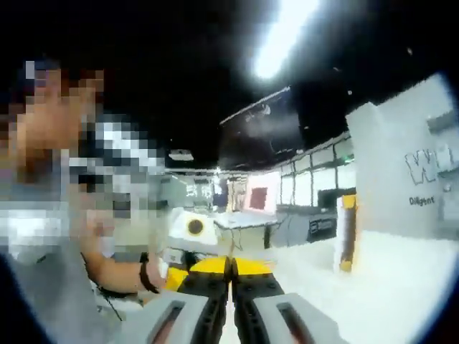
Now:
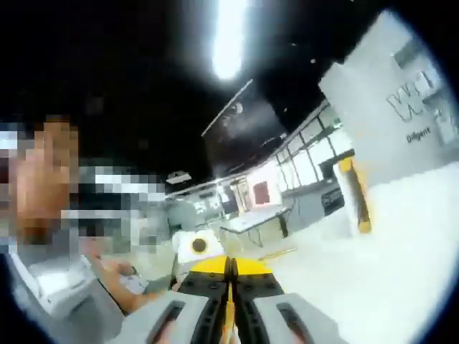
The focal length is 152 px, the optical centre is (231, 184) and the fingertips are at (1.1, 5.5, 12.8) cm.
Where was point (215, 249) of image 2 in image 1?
[210, 236]
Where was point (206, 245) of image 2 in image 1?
[202, 229]
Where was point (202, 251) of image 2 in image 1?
[197, 233]
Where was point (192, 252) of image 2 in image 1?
[187, 231]
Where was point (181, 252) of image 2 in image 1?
[176, 228]
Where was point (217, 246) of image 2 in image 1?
[212, 235]
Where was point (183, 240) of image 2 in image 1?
[180, 216]
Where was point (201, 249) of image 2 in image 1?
[196, 232]
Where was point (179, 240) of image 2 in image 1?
[177, 215]
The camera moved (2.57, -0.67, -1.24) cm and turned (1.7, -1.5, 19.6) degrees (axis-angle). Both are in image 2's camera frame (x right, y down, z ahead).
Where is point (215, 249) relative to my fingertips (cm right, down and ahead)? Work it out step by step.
Match in image 1: (210, 236)
Lens distortion: small
Corrected for the turn = (210, 236) rotated by (-1.7, 1.5, -19.6) degrees = (233, 244)
Parallax in x = 233 - 215 = 18 px
Pixels from centre = 233 - 231 = 2 px
Depth = (focal length * move right - pixels from centre * move ahead) / parallax = (152 * 2.57 - 2 * (-1.24)) / 18 = (390.64 - (-2.48)) / 18 = 393.12 / 18 = 21.8 cm
Right of the camera ~ -2.5 cm
Down from the camera ~ 10.0 cm
From the fingertips = (right, down, depth) - fingertips = (-2.5, 10.0, 21.8) - (1.1, 5.5, 12.8) = (-3.6, 4.5, 9.0) cm
Between the fingers? no
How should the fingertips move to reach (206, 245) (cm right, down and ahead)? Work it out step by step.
Match in image 1: (202, 229)
Lens distortion: small
Corrected for the turn = (202, 229) rotated by (-1.7, 1.5, -19.6) degrees = (223, 240)
Parallax in x = 223 - 206 = 17 px
Pixels from centre = 223 - 231 = -8 px
Depth = (focal length * move right - pixels from centre * move ahead) / parallax = (152 * 2.57 - (-8) * (-1.24)) / 17 = (390.64 - 9.92) / 17 = 380.72 / 17 = 22.4 cm
Right of the camera ~ -3.9 cm
Down from the camera ~ 9.7 cm
From the fingertips = (right, down, depth) - fingertips = (-3.9, 9.7, 22.4) - (1.1, 5.5, 12.8) = (-5.0, 4.2, 9.6) cm
Between the fingers? no
